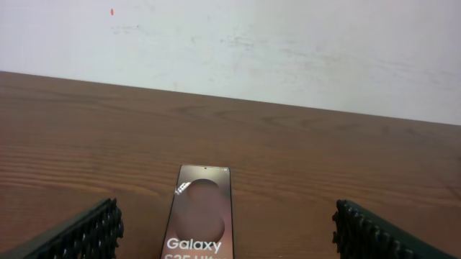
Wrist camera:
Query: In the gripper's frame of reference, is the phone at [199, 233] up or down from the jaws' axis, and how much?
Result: 6.1 inches down.
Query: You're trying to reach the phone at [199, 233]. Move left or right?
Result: Left.
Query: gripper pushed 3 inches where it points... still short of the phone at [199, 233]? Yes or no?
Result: Yes.
